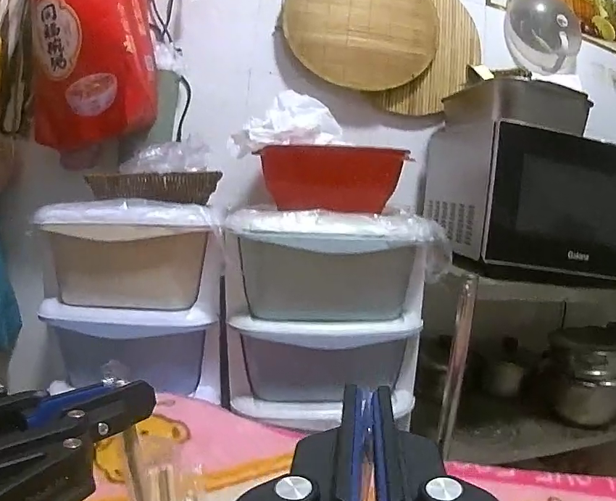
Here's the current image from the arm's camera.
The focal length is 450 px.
**Which is further off, the surface at (587, 77) or the surface at (196, 189)?**
surface at (587, 77)

**How far off is the surface at (190, 154) from whoever took this picture? In centimetres, please. Digits only.**
76.0

**How far would I have to move to get from the surface at (196, 189) to the surface at (176, 379) in a straight line? In centimetres, please. Digits only.**
34.1

**What's the depth to the surface at (370, 229)? In centimetres, please. Digits only.**
69.1

**which of the surface at (176, 379) and the surface at (505, 62) does the camera see from farther away**
surface at (505, 62)

